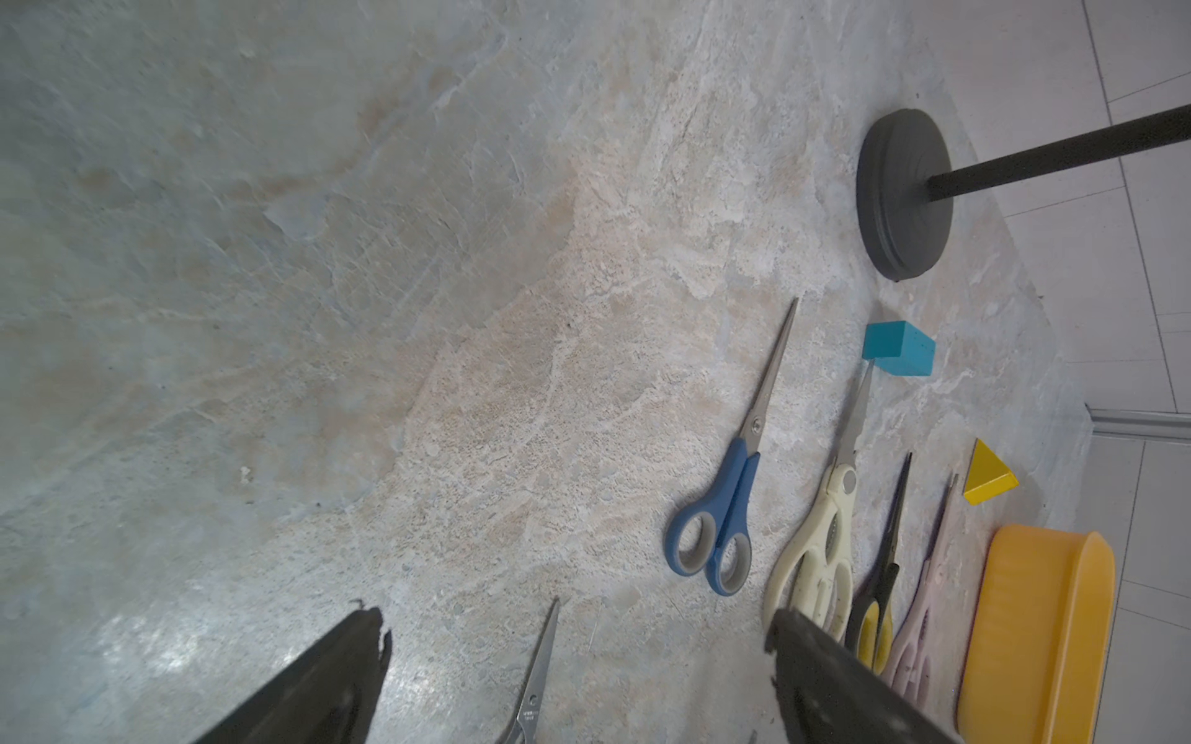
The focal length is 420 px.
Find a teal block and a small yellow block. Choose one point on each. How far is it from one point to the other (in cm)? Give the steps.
Teal block: at (899, 347), depth ≈ 28.4 cm
Small yellow block: at (990, 476), depth ≈ 39.8 cm
Offset in the image plane ≈ 20.3 cm
Depth offset = 39.8 - 28.4 = 11.4 cm
Total distance = √(offset in the image plane² + depth offset²) = √(20.3² + 11.4²) = 23.3 cm
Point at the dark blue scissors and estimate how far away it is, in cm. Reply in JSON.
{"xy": [721, 509], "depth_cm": 22.5}
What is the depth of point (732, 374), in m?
0.237
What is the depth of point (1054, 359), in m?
0.526
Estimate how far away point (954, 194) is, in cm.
28.7
